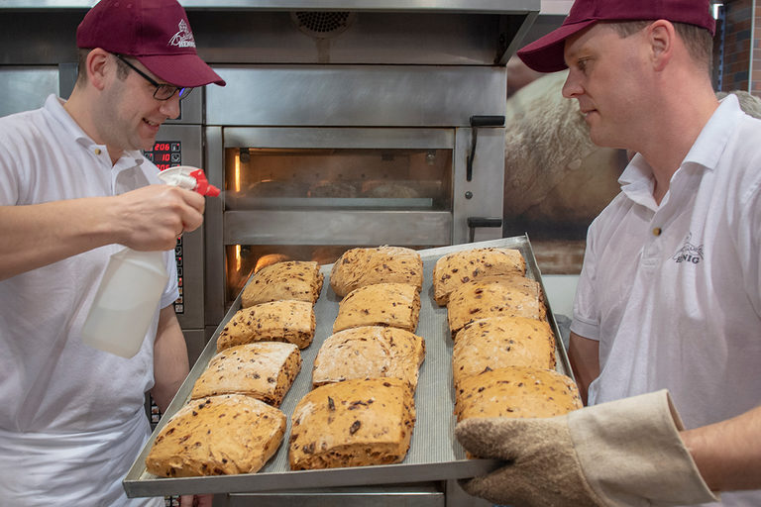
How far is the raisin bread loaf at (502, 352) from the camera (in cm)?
148.8
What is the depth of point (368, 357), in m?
1.53
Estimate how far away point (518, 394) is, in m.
1.25
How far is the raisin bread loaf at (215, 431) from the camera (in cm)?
122.7
